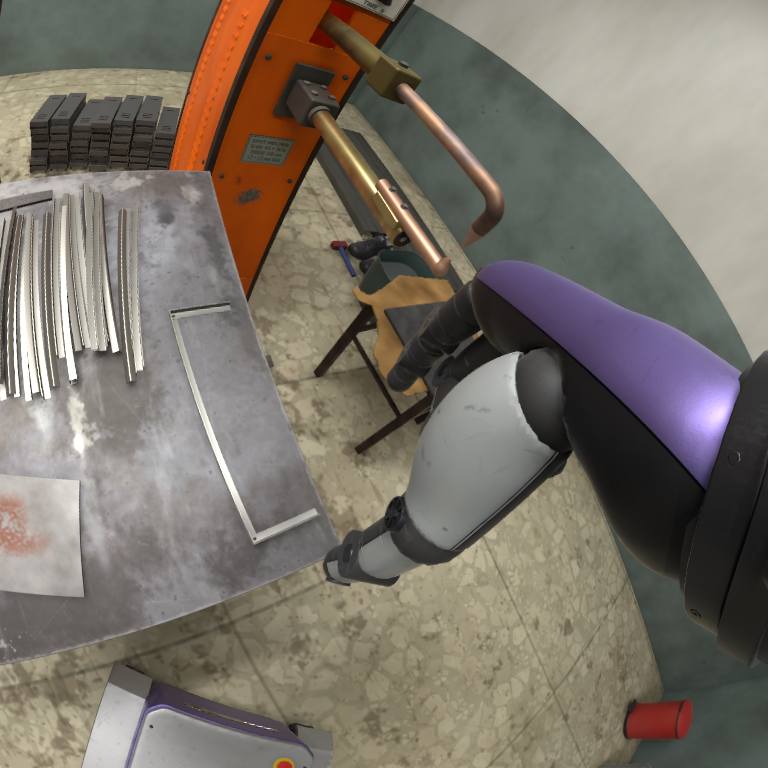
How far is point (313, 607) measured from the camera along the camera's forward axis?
971 mm

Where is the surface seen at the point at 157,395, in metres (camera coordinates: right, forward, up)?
(-0.239, 0.357, -0.012)

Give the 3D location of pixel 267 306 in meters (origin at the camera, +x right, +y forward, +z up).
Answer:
(-0.441, 1.388, 0.293)

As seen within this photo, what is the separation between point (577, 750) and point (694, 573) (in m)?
2.172

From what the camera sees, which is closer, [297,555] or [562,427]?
[562,427]

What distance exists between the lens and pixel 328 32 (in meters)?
0.477

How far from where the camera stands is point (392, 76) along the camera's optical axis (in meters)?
0.388

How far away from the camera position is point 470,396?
0.436 ft

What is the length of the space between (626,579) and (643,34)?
3.164 m

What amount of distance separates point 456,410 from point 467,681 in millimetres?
1430

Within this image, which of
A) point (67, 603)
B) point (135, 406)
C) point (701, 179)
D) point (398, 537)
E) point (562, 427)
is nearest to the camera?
point (562, 427)

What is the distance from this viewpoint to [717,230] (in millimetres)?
1222

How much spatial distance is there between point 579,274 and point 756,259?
0.992m

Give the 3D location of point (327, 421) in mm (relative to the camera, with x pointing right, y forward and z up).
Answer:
(-193, 1299, -128)

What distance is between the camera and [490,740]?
3.155ft

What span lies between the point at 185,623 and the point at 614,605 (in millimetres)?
2113

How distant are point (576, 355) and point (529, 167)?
2.354m

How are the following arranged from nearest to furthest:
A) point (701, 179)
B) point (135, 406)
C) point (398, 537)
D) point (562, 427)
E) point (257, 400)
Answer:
point (562, 427), point (398, 537), point (135, 406), point (257, 400), point (701, 179)

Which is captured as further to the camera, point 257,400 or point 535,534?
point 535,534

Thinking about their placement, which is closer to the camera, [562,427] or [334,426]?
[562,427]

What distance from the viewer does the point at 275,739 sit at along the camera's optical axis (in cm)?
53.6

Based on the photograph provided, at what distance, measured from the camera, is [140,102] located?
117.3 cm

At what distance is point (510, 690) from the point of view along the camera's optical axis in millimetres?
1113
